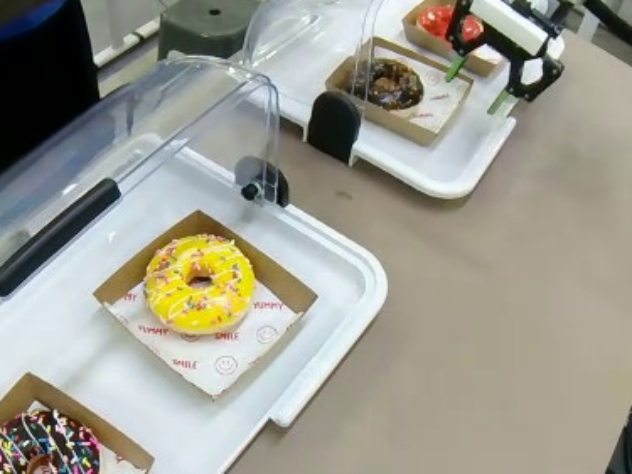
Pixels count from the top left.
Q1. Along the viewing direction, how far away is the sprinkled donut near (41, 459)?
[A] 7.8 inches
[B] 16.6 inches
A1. B

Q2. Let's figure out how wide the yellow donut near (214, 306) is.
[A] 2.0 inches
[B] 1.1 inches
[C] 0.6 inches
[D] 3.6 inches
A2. D

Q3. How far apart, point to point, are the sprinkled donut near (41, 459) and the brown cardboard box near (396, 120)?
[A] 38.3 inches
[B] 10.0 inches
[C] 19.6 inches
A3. C

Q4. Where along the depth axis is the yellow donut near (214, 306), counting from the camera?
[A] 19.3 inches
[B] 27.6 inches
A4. A

